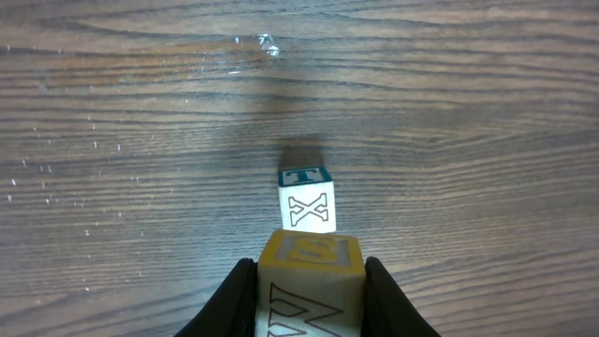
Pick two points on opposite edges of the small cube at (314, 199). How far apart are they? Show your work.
Actual span: about 2.9 cm
Opposite edges: (280, 202), (334, 198)
Span in pixels = sqrt((334 - 280)^2 + (202 - 198)^2) = 54 px
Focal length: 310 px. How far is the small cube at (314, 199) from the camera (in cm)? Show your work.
Distance from the camera = focal length * actual span / span in pixels = 310 * 2.9 / 54 = 16.6 cm
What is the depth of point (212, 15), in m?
0.160
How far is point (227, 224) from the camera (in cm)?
19.5
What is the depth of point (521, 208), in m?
0.211
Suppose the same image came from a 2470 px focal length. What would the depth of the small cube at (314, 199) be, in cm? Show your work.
Distance from the camera = focal length * actual span / span in pixels = 2470 * 2.9 / 54 = 132.6 cm
